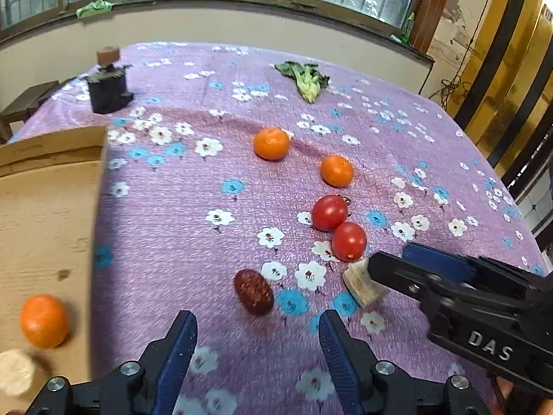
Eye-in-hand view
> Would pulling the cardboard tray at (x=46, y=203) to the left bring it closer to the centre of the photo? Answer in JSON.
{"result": "no"}
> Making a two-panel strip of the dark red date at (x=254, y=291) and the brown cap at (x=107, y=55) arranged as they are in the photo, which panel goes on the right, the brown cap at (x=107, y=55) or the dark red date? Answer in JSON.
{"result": "the dark red date"}
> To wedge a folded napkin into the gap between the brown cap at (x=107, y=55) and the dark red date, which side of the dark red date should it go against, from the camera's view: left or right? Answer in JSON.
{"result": "left"}
